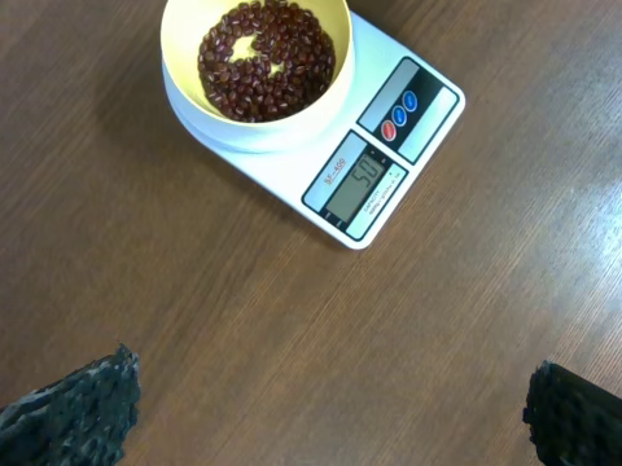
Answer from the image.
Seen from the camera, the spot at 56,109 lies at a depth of thirty-six centimetres.
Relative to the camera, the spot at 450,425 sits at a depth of thirty-one centimetres.
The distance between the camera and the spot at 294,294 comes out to thirty-three centimetres.
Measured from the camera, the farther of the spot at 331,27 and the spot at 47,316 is the spot at 47,316.
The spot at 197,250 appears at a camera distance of thirty-four centimetres.
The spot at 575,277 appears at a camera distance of thirty-two centimetres.
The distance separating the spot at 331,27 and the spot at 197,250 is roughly nineteen centimetres.
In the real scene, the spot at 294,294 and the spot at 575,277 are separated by twenty-two centimetres, point to point.
